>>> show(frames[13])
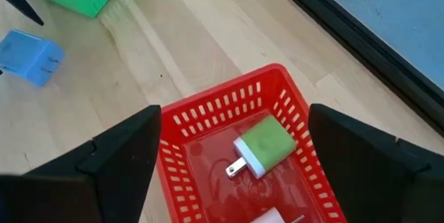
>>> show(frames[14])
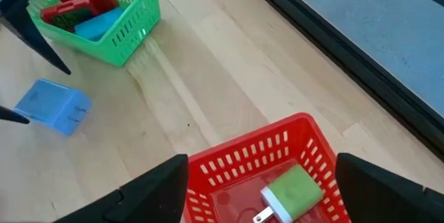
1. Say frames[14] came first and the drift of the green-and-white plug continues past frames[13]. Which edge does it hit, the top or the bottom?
The top.
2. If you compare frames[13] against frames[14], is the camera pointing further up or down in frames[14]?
Up.
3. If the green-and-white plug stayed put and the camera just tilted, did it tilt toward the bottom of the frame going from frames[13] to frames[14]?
No.
